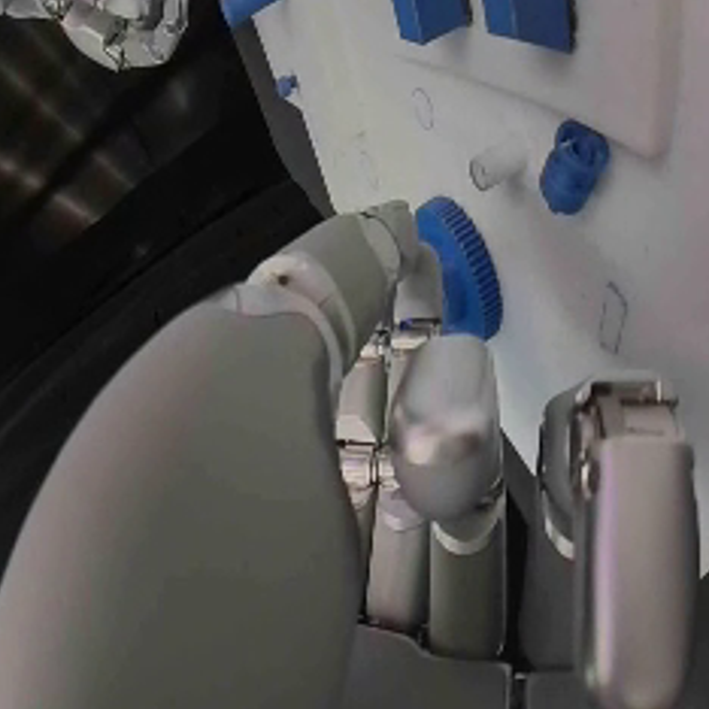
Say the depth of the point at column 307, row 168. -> 17.8 inches.
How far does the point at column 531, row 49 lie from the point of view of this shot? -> Somewhere near 3.4 inches.
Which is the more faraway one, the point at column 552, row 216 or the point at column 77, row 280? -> I'd go with the point at column 77, row 280.
